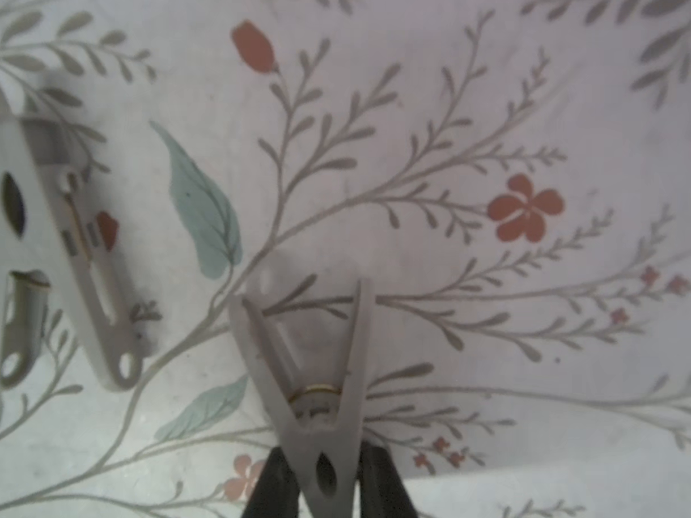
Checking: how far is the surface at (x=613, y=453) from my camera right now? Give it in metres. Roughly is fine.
0.10 metres
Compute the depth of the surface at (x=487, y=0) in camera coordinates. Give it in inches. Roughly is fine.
3 inches
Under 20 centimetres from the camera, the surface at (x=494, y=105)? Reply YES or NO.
YES
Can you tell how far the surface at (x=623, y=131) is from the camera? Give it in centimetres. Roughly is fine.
8 centimetres
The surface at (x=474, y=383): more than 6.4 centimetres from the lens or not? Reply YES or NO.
YES
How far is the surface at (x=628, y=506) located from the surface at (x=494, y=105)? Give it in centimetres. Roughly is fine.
10 centimetres
